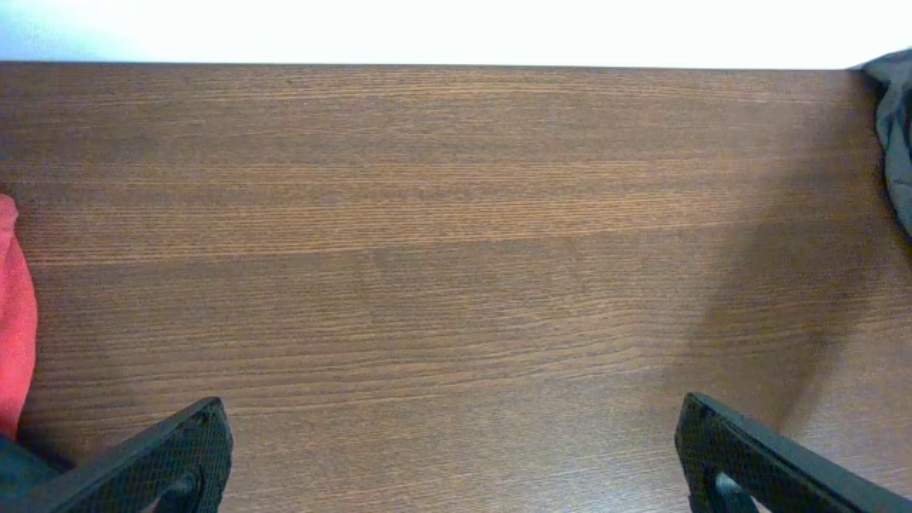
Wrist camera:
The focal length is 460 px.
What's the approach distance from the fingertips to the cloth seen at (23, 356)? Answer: 14.2 cm
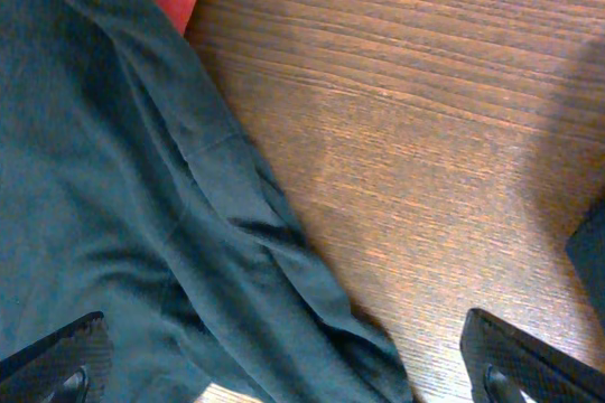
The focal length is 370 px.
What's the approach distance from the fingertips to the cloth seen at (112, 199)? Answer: 9.6 cm
